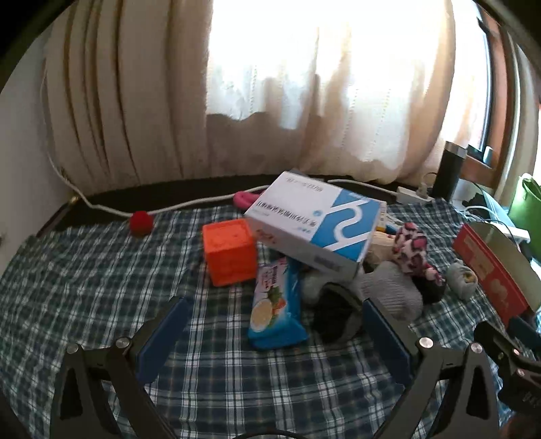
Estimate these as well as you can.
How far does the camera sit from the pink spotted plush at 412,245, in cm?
17.4 cm

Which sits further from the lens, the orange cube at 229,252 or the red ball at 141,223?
the red ball

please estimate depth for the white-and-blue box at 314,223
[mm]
171 mm

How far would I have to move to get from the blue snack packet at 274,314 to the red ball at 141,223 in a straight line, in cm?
24.1 cm

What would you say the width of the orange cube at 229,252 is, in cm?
5.2 cm

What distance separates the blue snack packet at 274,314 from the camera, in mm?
163 mm

